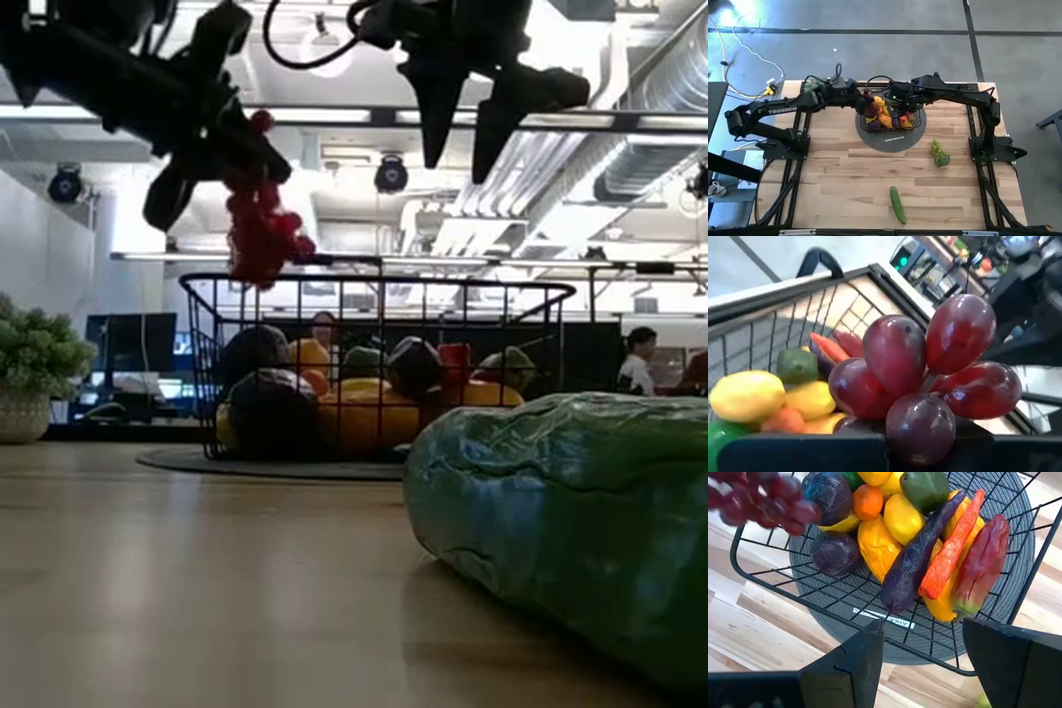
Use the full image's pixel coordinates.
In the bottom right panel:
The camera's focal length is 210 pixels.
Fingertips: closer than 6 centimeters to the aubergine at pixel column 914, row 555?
no

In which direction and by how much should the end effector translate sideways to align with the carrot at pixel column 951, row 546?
The TCP must translate sideways to align with the carrot at pixel column 951, row 546, by 4.4 centimeters to the right.

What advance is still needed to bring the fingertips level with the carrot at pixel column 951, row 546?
Depth-wise, along the approach, the carrot at pixel column 951, row 546 lies in front of the fingers by 15.2 centimeters.

